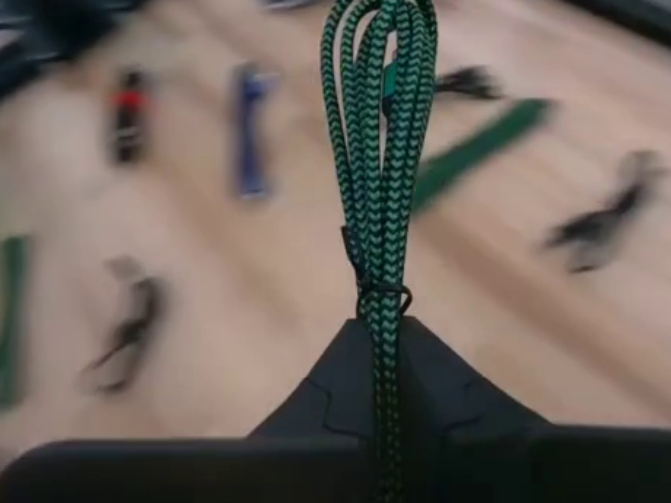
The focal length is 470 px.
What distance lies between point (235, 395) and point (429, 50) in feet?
0.974

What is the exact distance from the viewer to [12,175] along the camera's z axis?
0.504 meters

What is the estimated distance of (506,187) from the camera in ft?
1.246

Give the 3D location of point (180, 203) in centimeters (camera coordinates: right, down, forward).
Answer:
(-14.5, -4.5, 43.8)

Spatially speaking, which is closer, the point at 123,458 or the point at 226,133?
the point at 123,458

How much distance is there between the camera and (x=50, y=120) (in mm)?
533

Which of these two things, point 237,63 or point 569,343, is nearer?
point 569,343

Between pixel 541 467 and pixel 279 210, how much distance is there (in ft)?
1.251

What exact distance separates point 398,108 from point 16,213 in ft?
1.651

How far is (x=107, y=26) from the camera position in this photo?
569mm

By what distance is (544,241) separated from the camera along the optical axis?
1.157ft

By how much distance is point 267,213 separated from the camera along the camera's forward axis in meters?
0.413

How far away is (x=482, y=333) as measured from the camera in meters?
0.332

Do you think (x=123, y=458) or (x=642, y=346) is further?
(x=642, y=346)

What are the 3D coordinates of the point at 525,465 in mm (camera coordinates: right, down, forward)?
(17, 20, 43)

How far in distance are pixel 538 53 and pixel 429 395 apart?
453 millimetres

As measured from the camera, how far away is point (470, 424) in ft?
0.199

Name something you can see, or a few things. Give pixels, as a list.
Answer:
- green cable (377,153)
